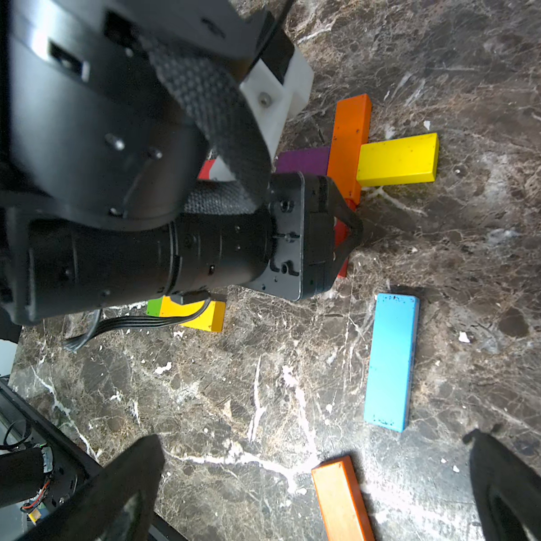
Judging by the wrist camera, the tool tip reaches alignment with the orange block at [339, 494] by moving down.
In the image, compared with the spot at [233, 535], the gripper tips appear higher.
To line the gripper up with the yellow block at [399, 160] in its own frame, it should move 6.8 cm right and 5.9 cm up.
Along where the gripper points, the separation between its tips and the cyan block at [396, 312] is 12.2 cm.
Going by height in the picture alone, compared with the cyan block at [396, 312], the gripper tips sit lower.
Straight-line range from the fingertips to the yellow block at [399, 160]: 20.6 cm.
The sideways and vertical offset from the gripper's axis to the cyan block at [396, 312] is 6.1 cm right and 3.0 cm down.
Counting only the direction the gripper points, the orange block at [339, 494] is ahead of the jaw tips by 6.8 cm.
